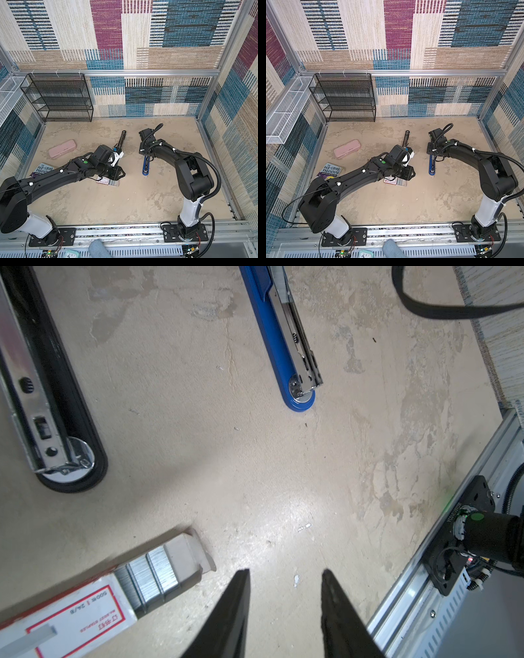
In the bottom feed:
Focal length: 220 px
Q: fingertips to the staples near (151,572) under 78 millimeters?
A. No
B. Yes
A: A
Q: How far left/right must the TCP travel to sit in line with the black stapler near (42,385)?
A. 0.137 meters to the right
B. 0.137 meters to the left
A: B
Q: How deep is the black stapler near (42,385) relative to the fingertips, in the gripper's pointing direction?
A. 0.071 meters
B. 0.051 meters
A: A
